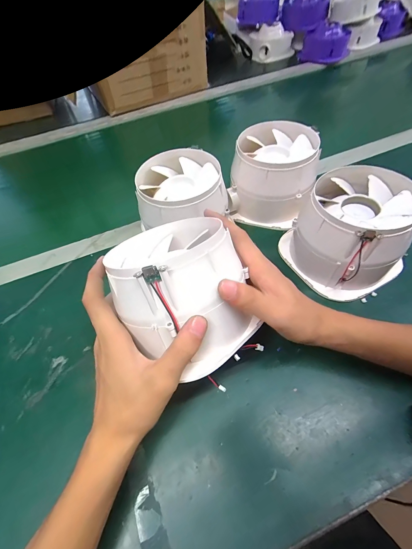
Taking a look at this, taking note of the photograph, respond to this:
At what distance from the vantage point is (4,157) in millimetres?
718

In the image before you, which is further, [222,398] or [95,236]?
[95,236]

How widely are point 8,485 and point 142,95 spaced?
788 mm

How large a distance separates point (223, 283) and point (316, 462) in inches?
7.34

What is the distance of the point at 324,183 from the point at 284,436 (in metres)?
0.298

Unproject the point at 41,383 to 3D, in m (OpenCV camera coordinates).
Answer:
(-0.188, 0.125, 0.280)

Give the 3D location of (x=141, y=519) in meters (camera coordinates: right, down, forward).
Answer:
(-0.055, 0.212, 0.206)

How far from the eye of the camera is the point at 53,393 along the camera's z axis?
10.82 inches

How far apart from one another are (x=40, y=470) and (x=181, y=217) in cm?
30.7

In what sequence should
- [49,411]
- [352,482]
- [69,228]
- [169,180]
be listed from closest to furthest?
[352,482], [49,411], [169,180], [69,228]

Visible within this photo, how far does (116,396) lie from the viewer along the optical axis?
195mm

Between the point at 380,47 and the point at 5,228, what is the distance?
1376 mm

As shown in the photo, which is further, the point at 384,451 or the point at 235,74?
the point at 235,74

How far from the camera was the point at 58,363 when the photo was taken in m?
0.296

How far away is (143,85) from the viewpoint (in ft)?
2.160

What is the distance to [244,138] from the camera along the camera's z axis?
39.8 cm

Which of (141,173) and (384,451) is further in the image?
(141,173)

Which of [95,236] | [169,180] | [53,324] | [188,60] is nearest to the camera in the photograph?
[53,324]

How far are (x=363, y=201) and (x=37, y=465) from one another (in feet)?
1.497

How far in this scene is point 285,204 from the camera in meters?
0.394

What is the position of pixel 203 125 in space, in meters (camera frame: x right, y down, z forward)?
(-0.008, -0.438, 0.781)

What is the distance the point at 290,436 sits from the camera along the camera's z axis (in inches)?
9.33

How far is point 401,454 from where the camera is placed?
222 mm
